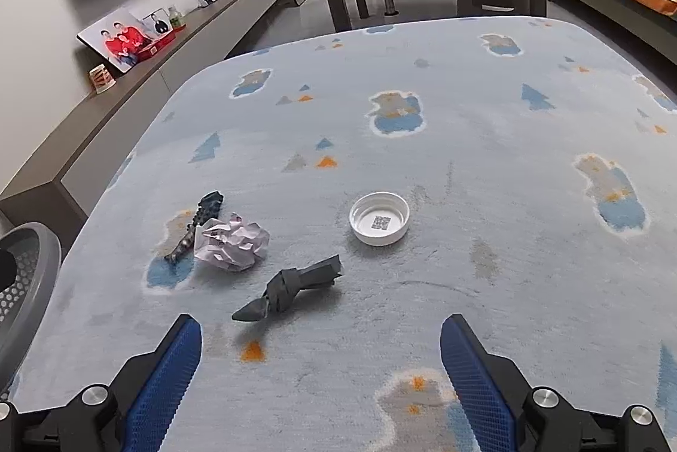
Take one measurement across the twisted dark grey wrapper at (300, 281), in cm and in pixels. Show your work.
True size: about 7.3 cm
Edges: (232, 319), (340, 259)
Size in pixels = sqrt((340 - 232)^2 + (319 - 259)^2) = 124 px
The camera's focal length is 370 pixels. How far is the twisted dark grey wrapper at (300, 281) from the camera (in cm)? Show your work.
Distance = focal length * true size / size in pixels = 370 * 7.3 / 124 = 21.8 cm
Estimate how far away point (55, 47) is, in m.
0.861
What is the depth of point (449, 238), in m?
0.230
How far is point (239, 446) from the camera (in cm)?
17.0
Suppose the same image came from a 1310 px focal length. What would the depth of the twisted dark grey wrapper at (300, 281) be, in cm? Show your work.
Distance = focal length * true size / size in pixels = 1310 * 7.3 / 124 = 77.1 cm
